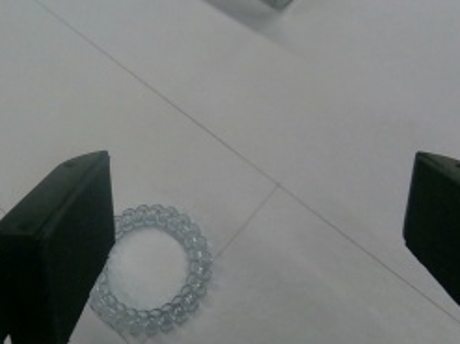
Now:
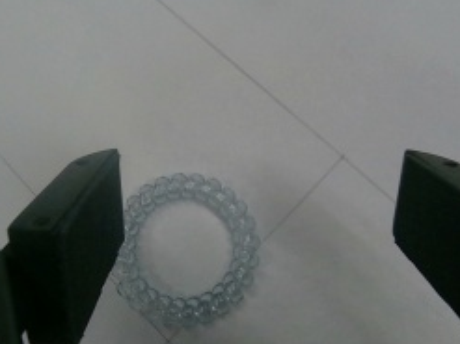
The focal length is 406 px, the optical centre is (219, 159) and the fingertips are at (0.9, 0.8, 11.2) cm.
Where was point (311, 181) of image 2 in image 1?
[254, 206]
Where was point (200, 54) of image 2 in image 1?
[157, 108]
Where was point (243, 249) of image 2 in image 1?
[197, 264]
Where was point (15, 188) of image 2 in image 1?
out of view
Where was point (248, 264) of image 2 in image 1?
[202, 277]
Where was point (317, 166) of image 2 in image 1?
[258, 193]
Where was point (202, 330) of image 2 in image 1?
[164, 338]
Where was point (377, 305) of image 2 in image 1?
[314, 308]
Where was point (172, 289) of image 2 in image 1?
[137, 303]
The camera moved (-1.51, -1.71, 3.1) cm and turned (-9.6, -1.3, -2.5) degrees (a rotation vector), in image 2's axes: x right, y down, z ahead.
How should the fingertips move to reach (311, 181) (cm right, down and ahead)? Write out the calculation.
In image 1: (254, 206)
Lens distortion: small
Corrected for the turn = (254, 206) rotated by (9.6, 1.3, 2.5) degrees = (263, 139)
Disparity in x = 263 - 311 = -48 px
Pixels from centre = 263 - 219 = 44 px
Depth = (focal length · move right - pixels from centre · move ahead) / disparity = (406 · (-1.51) - 44 · 3.1) / (-48) = (-613.06 - 136.4) / (-48) = -749.46 / (-48) = 15.6 cm
Right of the camera = (x - centre x) · depth / focal length = (311 - 219) · 15.6 / 406 = 3.5 cm
Down from the camera = (y - centre y) · depth / focal length = (181 - 159) · 15.6 / 406 = 0.8 cm
Offset = (right, down, depth) - fingertips = (3.5, 0.8, 15.6) - (0.9, 0.8, 11.2) = (2.6, 0.0, 4.4) cm
Between the fingers? no
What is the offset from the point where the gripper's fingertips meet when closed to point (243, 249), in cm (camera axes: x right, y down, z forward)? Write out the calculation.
In image 1: (197, 264)
Lens distortion: small
Corrected for the turn = (197, 264) rotated by (9.6, 1.3, 2.5) degrees = (204, 193)
Disparity in y = 193 - 249 = -56 px
Pixels from centre = 193 - 159 = 34 px
Depth = (focal length · move down - pixels from centre · move ahead) / disparity = (406 · (-1.71) - 34 · 3.1) / (-56) = (-694.26 - 105.4) / (-56) = -799.66 / (-56) = 14.3 cm
Right of the camera = (x - centre x) · depth / focal length = (243 - 219) · 14.3 / 406 = 0.8 cm
Down from the camera = (y - centre y) · depth / focal length = (249 - 159) · 14.3 / 406 = 3.2 cm
Offset = (right, down, depth) - fingertips = (0.8, 3.2, 14.3) - (0.9, 0.8, 11.2) = (-0.1, 2.4, 3.1) cm
Between the fingers? no
